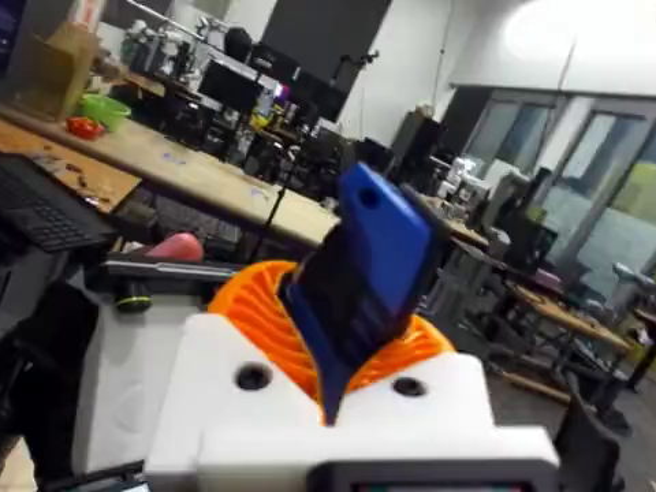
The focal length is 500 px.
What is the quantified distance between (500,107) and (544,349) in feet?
10.734

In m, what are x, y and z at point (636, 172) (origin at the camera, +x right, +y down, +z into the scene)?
(2.856, -0.682, 4.721)

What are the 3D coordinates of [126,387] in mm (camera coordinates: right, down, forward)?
(-116, 82, 286)

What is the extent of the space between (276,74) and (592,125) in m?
3.231

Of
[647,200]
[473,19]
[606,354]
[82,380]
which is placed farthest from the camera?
[473,19]

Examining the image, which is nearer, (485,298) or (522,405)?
(522,405)

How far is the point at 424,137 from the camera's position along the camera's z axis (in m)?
4.613

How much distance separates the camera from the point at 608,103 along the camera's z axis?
16.515ft

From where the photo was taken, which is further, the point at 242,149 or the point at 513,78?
the point at 513,78

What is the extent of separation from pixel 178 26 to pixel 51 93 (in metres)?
2.757

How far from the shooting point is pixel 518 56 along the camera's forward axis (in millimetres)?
5655

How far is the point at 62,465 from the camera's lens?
298mm

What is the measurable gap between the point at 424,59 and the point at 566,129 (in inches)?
73.06

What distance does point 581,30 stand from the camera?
16.565ft

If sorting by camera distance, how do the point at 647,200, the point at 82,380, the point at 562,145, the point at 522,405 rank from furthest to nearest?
the point at 562,145 > the point at 647,200 > the point at 522,405 > the point at 82,380

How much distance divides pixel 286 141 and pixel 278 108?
0.578m

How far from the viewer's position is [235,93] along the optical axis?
372.9 cm

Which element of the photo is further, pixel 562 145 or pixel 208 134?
pixel 562 145

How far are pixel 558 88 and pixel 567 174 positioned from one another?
88.6 centimetres

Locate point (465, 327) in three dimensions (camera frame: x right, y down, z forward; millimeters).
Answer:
(1051, 624, 3884)

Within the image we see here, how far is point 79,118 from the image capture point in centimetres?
214.8

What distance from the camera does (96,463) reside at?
0.913 feet

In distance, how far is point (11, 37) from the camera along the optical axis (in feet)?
5.372
